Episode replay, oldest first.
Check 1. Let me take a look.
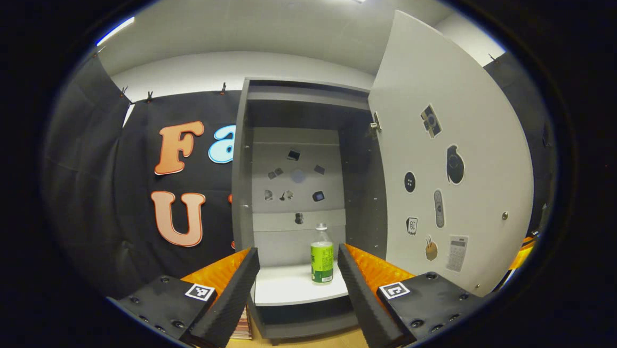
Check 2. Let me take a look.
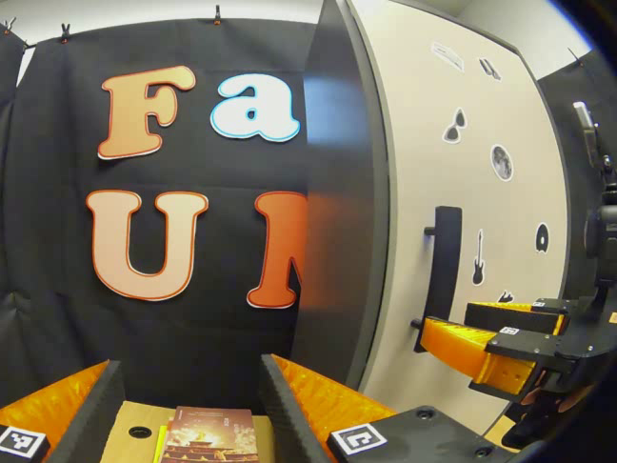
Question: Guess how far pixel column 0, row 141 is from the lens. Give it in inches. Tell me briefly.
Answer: Depth: 19.0 in.

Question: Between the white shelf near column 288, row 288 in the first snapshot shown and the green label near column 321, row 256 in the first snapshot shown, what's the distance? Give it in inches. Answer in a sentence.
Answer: They're about 6.0 in apart.

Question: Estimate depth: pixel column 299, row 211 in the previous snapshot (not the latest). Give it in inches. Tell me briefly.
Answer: 23.7 in from the camera.

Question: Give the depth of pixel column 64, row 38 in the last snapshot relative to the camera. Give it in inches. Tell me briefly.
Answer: Depth: 24.5 in.

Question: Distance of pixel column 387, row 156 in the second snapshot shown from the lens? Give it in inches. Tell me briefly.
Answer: About 11.6 in.

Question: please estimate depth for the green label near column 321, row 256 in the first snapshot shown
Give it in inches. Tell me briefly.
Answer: 15.3 in.

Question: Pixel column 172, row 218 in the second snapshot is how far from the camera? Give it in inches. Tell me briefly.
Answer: Close to 25.5 in.

